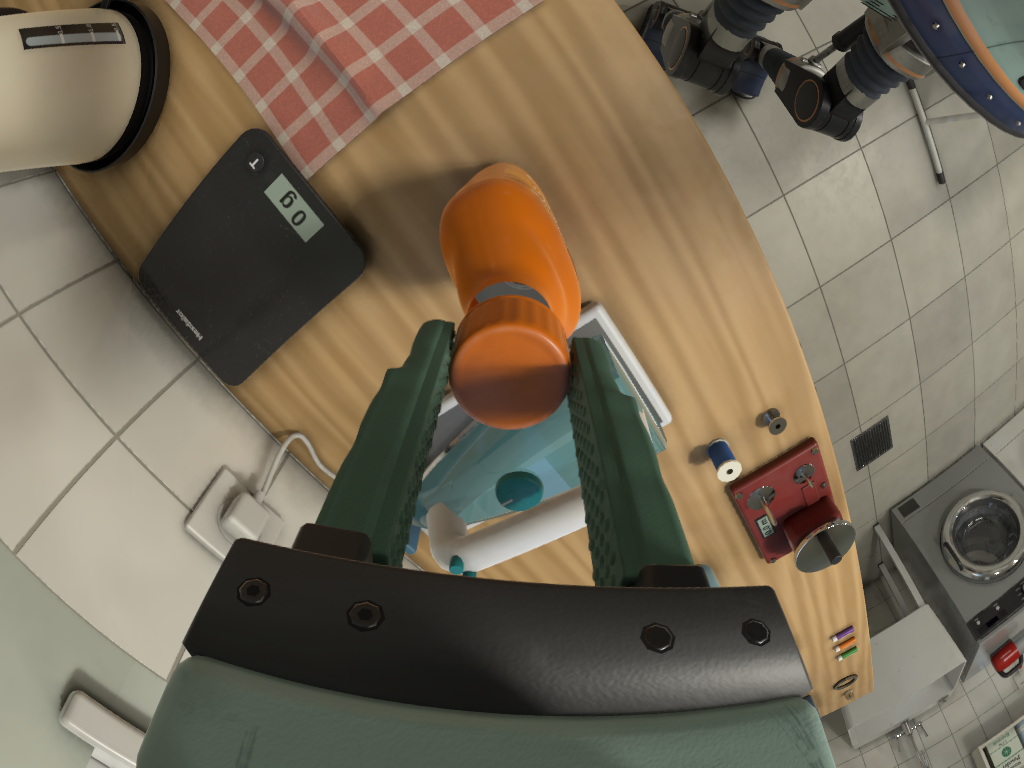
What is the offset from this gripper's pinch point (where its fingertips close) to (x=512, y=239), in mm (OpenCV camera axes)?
(1, -51, 36)

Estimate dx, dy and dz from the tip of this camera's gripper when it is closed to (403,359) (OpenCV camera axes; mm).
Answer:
(-103, -12, 291)

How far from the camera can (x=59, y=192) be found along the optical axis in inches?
13.58

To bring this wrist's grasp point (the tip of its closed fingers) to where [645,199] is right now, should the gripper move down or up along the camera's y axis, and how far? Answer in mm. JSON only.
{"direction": "up", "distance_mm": 144}

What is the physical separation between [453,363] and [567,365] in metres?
0.035

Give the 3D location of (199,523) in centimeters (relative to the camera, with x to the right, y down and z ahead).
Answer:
(-27.5, 12.3, 35.9)

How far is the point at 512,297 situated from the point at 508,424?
0.137 feet

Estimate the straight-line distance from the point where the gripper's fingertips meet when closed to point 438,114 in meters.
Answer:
0.281

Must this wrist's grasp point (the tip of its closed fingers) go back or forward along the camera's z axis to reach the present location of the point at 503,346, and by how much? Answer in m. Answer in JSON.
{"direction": "back", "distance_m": 0.022}

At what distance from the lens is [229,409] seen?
1.540 ft

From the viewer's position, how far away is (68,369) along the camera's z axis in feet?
1.003

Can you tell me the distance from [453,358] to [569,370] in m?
0.036

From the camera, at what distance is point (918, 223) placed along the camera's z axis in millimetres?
1179

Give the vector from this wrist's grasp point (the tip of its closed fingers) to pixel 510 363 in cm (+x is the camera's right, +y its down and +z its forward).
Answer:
(0.0, 0.5, -2.0)

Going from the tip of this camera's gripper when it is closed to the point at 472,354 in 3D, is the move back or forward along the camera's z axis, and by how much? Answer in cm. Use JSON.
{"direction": "back", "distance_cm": 2.1}

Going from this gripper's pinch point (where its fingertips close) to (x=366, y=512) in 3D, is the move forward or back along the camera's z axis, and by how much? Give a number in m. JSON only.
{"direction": "back", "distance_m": 0.086}

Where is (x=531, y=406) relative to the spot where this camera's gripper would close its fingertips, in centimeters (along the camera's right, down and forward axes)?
(0.7, 1.9, -1.2)

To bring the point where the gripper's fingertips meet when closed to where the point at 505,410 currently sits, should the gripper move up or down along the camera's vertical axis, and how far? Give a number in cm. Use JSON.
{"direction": "down", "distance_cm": 2.0}

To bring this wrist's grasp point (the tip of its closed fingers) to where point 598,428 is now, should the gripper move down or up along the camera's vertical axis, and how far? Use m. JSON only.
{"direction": "down", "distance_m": 0.022}

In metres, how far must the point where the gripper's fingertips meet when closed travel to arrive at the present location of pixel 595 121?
0.279
